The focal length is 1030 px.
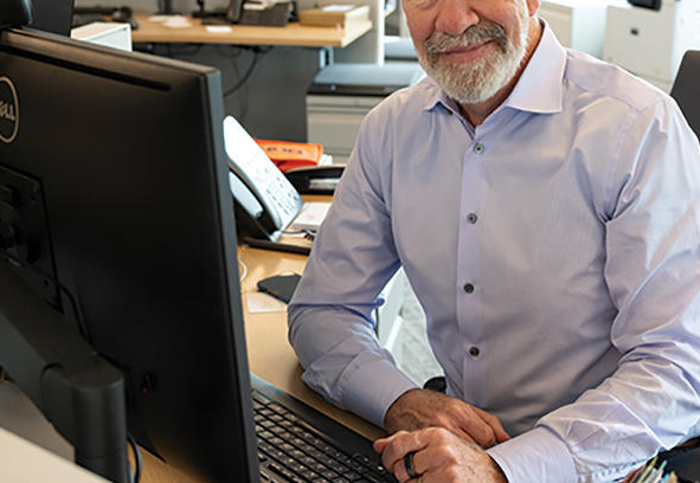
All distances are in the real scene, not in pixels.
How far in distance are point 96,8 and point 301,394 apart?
3.64m

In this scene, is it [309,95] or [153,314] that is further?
[309,95]

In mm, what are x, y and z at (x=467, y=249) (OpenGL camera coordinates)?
(161, -10, -1419)

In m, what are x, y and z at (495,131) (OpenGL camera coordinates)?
(0.20, 0.15, -1.40)

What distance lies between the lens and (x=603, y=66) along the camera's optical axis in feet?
4.61

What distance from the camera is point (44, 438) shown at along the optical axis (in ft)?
3.38

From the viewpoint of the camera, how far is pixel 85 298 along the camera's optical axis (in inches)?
33.8

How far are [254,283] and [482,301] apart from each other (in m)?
0.48

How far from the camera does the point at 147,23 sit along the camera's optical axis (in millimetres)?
4456

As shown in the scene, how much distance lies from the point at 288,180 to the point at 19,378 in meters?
1.43

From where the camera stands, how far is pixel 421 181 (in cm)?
146

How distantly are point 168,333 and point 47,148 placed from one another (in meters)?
0.18

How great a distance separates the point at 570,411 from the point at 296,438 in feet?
1.07

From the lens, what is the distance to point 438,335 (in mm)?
1520

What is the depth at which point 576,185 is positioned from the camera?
1351mm

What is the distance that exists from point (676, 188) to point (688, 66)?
0.37 meters

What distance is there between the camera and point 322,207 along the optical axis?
2.15 m

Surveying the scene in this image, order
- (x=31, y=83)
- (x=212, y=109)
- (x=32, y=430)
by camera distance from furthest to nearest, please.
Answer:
(x=32, y=430) → (x=31, y=83) → (x=212, y=109)

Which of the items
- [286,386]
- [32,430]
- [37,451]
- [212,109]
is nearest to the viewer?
[37,451]

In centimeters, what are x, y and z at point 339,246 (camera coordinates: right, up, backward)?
(-2, -1, -151)

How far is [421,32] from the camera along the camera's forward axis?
144 centimetres

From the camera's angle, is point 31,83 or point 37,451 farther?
point 31,83

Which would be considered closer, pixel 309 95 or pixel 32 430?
pixel 32 430
